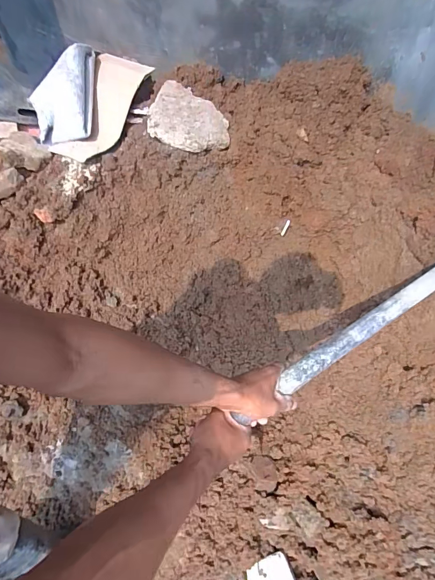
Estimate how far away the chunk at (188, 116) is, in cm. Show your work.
Edges: (150, 104), (229, 145)
True size ≈ 26.8 cm
Size in pixels = √((229 − 150)² + (145 − 104)²) = 89 px
Focal length ≈ 370 px
Distance from the camera = focal length × true size / size in pixels = 370 × 26.8 / 89 = 111.4 cm
